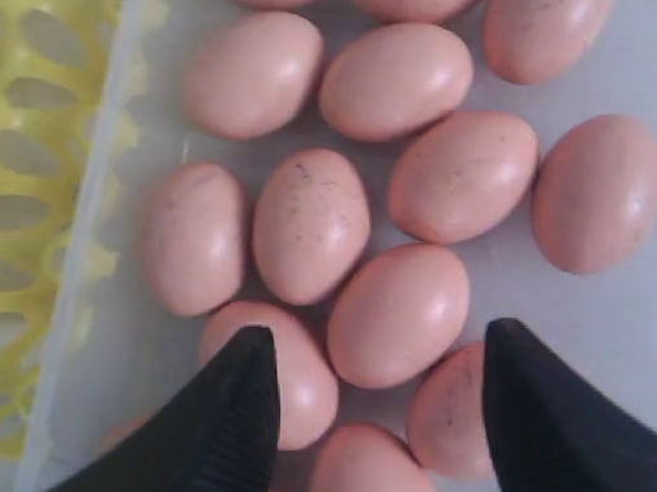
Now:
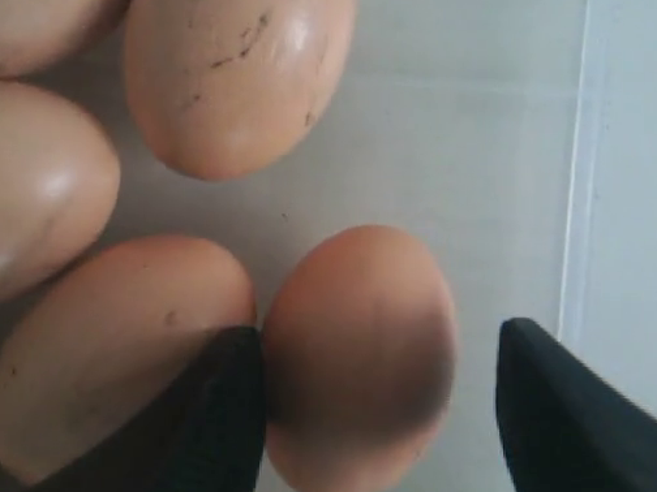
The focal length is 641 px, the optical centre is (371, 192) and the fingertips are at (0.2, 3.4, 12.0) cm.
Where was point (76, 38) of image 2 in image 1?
[463, 5]
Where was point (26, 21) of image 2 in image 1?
out of view
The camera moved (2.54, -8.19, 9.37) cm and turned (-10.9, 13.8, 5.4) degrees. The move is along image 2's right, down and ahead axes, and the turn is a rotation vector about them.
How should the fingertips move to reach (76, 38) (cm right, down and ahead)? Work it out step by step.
Match in image 1: (463, 5)
Lens distortion: small
Corrected for the turn = (463, 5) rotated by (10.9, -13.8, -5.4) degrees = (283, -138)
Shift in x = 283 - 76 = 207 px
Pixels from centre = 283 - 371 = -88 px
Depth = (focal length * move right - pixels from centre * move ahead) / shift = (641 * 2.54 - (-88) * 9.37) / 207 = (1628.14 - (-824.56)) / 207 = 2452.7 / 207 = 11.8 cm
Right of the camera = (x - centre x) * depth / focal length = (76 - 371) * 11.8 / 641 = -5.4 cm
Down from the camera = (y - centre y) * depth / focal length = (38 - 192) * 11.8 / 641 = -2.8 cm
From the fingertips = (right, down, depth) - fingertips = (-5.4, -2.8, 11.8) - (0.2, 3.4, 12.0) = (-5.6, -6.2, -0.2) cm
Between the fingers? no
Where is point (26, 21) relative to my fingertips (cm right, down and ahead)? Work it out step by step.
Match in image 1: out of view, so can't triangulate
Depth ~ 11.1 cm
Right of the camera = (x - centre x) * depth / focal length = (26 - 371) * 11.1 / 641 = -6.0 cm
Down from the camera = (y - centre y) * depth / focal length = (21 - 192) * 11.1 / 641 = -3.0 cm
From the fingertips = (right, down, depth) - fingertips = (-6.0, -3.0, 11.1) - (0.2, 3.4, 12.0) = (-6.2, -6.4, -0.9) cm
Between the fingers? no
